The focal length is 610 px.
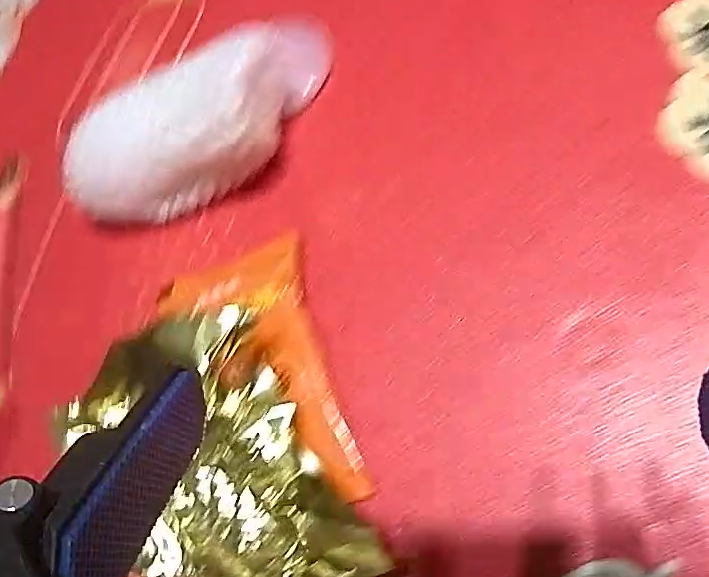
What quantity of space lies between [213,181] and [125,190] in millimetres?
45

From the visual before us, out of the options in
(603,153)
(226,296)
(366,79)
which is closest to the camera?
(603,153)

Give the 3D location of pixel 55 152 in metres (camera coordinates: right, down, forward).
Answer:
(-0.201, -0.081, 0.364)

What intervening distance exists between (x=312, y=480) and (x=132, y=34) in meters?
0.329

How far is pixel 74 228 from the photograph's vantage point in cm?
33.2

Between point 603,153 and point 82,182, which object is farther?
point 82,182

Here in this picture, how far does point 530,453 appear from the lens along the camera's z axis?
0.696 feet

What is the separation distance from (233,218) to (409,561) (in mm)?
175

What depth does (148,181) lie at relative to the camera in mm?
276

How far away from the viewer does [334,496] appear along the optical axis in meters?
0.209

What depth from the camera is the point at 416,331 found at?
0.244 meters

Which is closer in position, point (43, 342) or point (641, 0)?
point (641, 0)

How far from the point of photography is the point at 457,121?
0.272m

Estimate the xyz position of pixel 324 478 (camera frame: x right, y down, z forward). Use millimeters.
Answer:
(-12, 68, 213)

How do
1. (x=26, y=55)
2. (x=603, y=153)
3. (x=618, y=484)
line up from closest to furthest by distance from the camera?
(x=618, y=484) → (x=603, y=153) → (x=26, y=55)

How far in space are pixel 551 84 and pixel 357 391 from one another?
16.3 cm

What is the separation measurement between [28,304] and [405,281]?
22.5cm

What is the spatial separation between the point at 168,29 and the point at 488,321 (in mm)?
291

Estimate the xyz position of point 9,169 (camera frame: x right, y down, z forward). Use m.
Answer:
(-0.247, -0.072, 0.378)

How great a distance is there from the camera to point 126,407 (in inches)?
9.35

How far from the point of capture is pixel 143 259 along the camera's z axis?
30.4 centimetres

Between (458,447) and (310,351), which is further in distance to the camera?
(310,351)

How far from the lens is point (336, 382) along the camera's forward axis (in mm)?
247
